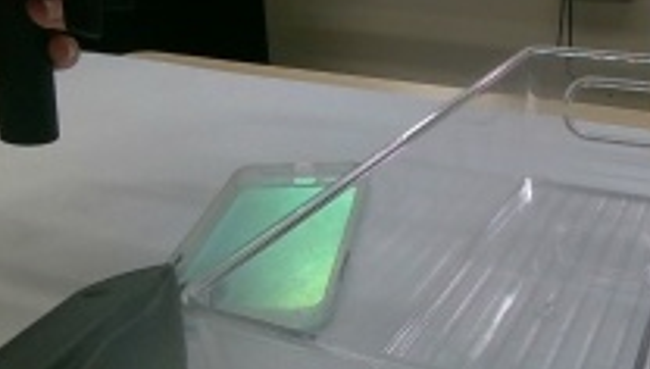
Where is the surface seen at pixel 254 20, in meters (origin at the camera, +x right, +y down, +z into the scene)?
(-0.139, -0.346, 1.528)

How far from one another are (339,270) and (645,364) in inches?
4.37

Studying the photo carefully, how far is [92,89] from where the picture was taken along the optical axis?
1.949ft

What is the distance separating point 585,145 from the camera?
33.4 centimetres

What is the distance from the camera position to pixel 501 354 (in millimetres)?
232

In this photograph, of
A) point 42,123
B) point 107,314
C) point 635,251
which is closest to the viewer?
point 107,314

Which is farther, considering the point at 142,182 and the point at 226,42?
the point at 226,42

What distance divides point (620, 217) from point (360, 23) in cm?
145.2

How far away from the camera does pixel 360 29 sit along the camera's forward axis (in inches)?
67.39

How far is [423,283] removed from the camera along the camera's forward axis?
0.888ft

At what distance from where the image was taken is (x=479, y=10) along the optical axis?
153.5 centimetres

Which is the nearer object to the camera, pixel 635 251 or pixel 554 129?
pixel 635 251

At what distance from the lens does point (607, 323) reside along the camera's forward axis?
24.0 centimetres

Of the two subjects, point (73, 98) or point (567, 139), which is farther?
point (73, 98)

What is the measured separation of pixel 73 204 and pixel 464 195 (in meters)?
0.22

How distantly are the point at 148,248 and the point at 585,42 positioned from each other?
4.369 feet

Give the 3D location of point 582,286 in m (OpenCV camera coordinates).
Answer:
(0.106, 0.041, 0.263)

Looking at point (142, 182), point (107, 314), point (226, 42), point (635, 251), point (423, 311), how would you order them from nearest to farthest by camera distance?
1. point (107, 314)
2. point (423, 311)
3. point (635, 251)
4. point (142, 182)
5. point (226, 42)

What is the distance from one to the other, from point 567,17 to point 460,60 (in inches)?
10.67

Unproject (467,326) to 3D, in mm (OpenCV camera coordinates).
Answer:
(54, 54, 249)

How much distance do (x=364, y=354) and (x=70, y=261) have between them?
0.24 meters

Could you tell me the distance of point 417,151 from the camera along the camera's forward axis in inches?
9.37

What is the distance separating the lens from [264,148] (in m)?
0.44
